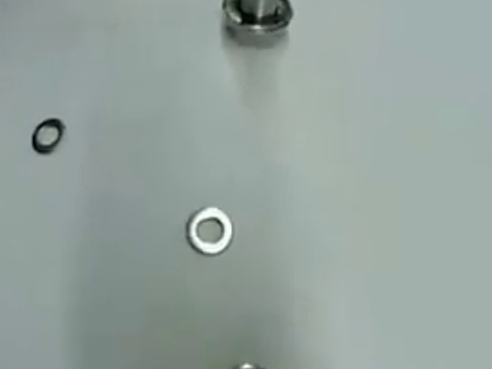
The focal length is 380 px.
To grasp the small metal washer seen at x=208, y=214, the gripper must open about 1.9cm.
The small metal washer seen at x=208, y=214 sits 16.3cm from the camera.
